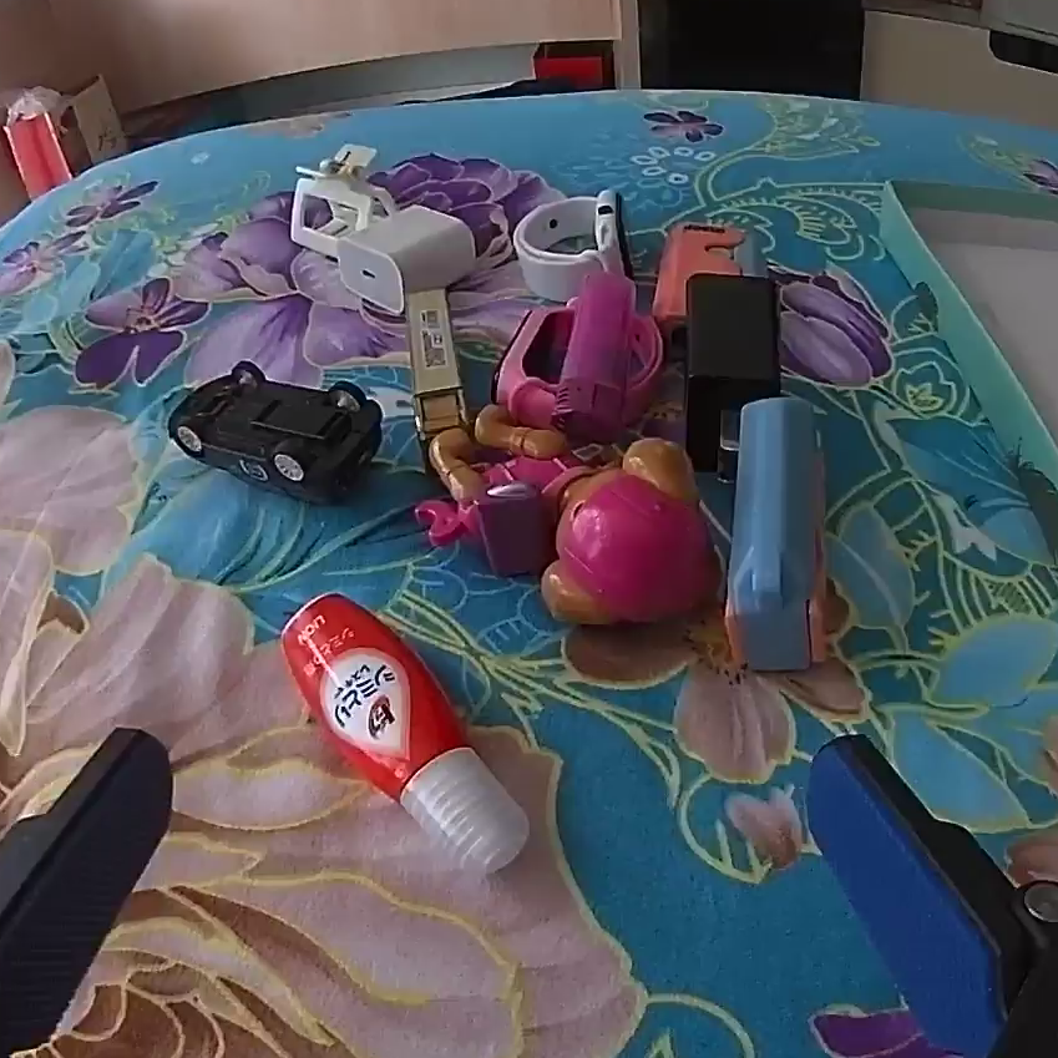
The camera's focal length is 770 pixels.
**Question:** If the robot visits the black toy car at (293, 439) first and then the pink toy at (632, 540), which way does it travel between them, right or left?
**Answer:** right

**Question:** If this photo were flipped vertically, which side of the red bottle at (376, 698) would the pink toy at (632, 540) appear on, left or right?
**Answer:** right

